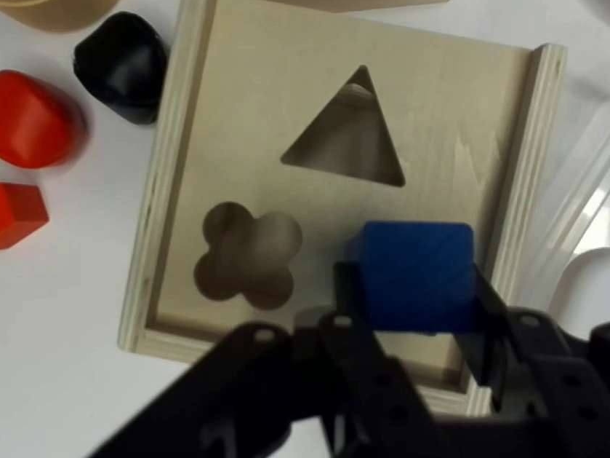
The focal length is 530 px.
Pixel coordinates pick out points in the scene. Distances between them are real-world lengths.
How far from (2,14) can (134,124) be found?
4.32 inches

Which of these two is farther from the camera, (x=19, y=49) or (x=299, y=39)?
(x=19, y=49)

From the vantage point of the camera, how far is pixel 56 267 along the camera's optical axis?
33.8cm

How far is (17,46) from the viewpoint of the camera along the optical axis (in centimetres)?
33.5

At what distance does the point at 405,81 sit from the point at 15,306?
28.2cm

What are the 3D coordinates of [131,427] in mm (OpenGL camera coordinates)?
(-30, -34, -91)

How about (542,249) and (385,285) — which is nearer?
(385,285)

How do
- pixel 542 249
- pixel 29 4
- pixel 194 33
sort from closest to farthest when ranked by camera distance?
pixel 194 33, pixel 29 4, pixel 542 249

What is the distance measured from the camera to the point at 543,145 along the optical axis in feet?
0.65

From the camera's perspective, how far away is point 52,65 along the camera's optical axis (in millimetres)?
335

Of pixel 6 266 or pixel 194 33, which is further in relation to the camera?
pixel 6 266

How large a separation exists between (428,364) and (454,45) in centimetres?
12.2

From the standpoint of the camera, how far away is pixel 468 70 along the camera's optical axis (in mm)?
201

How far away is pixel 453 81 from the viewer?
0.20 m

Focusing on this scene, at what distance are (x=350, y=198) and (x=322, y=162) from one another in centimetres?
1.7

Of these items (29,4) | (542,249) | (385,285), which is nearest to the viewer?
(385,285)

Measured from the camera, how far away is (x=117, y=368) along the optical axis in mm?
339

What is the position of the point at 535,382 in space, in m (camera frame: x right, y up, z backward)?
(0.042, -0.028, -0.097)

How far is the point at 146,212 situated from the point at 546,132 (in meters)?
0.15

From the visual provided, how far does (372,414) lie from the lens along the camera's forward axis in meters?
0.09

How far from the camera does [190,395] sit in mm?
99

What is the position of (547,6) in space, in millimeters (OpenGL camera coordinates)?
(148, 136, -328)
